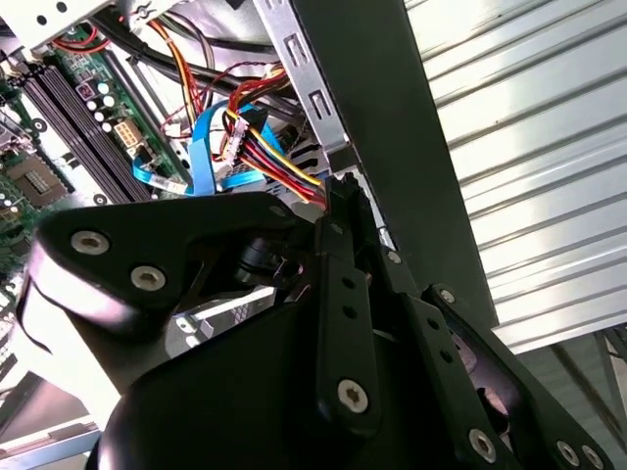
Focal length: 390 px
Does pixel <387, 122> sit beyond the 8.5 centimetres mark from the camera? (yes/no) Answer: Yes
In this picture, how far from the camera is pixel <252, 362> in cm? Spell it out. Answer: Seven centimetres
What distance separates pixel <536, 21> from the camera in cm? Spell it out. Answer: Twenty-nine centimetres
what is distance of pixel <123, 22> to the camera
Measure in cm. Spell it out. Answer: Twenty-four centimetres
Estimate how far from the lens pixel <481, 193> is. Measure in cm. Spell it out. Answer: Thirty-seven centimetres
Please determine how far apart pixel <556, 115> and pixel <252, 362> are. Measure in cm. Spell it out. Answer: Thirty-six centimetres
